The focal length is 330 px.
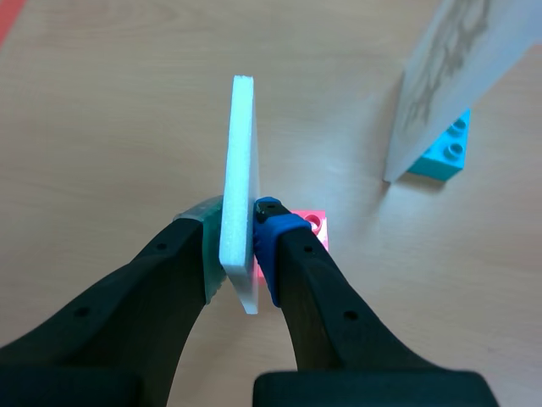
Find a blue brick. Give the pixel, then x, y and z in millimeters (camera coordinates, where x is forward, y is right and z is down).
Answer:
[443, 153], at (191, 97, -28)

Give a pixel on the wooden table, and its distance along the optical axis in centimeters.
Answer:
(102, 103), 22.4 centimeters

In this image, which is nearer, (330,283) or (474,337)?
(330,283)

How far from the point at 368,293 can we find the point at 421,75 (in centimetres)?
12.4

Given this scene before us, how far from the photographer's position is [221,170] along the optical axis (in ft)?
0.685

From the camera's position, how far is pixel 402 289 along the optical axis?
186mm

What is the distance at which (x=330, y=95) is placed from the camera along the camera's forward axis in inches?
8.98

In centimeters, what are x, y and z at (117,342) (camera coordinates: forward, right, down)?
(6.3, -3.1, 2.7)

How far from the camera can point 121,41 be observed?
24.1 centimetres

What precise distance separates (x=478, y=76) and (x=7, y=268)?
0.247m

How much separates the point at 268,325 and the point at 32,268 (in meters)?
0.139

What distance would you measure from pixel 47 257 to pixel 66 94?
11.3cm

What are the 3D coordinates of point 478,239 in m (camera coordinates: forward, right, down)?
(0.196, 0.120, 0.022)

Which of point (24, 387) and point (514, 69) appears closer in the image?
point (24, 387)

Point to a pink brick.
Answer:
(312, 224)

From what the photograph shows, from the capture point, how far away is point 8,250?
190 mm

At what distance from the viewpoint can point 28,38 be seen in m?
0.241

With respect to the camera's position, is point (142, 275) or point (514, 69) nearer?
point (142, 275)

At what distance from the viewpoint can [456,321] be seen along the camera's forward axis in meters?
0.180

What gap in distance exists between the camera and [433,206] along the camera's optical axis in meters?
0.203
